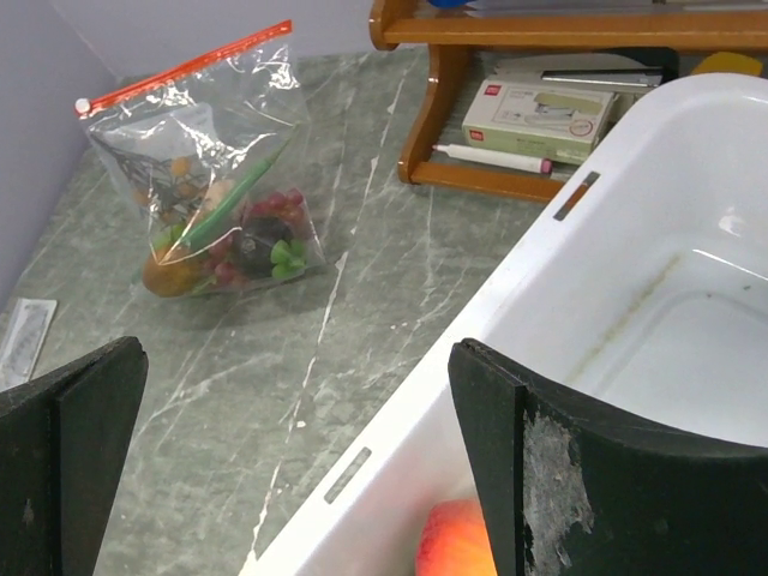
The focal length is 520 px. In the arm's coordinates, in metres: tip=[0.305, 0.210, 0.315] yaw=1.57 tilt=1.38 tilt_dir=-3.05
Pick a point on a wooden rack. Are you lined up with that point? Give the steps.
Wooden rack: pixel (753, 33)
Spot straight below the gripper: (449, 465)
Gap right in the picture ≈ 0.206 m
Gap up in the picture ≈ 0.205 m
Picture right, in the arm's axes = (cos(yaw), sin(yaw)) = (cos(1.57), sin(1.57)) = (0.001, 1.000)
Picture up, in the arm's axes = (-sin(yaw), cos(yaw)) = (-1.000, 0.001)
Move = gap right × picture right + gap up × picture up = 0.206 × (0.001, 1.000) + 0.205 × (-1.000, 0.001) = (-0.205, 0.206) m
Goal = tip + move = (0.305, 0.210) + (-0.205, 0.206) = (0.100, 0.416) m
Distance to move = √((-0.205)² + 0.206²) = 0.291 m
Lined up (within 0.02 m)? 0.291 ≥ 0.02, so no
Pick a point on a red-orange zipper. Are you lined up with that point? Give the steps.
Red-orange zipper: pixel (273, 33)
Spot straight below the gripper: (449, 465)
Gap right in the picture ≈ -0.105 m
Gap up in the picture ≈ 0.384 m
Picture right, in the arm's axes = (cos(yaw), sin(yaw)) = (cos(1.57), sin(1.57)) = (0.001, 1.000)
Picture up, in the arm's axes = (-sin(yaw), cos(yaw)) = (-1.000, 0.001)
Move = gap right × picture right + gap up × picture up = -0.105 × (0.001, 1.000) + 0.384 × (-1.000, 0.001) = (-0.384, -0.105) m
Goal = tip + move = (0.305, 0.210) + (-0.384, -0.105) = (-0.079, 0.105) m
Distance to move = √((-0.384)² + (-0.105)²) = 0.398 m
Lined up (within 0.02 m)? 0.398 ≥ 0.02, so no
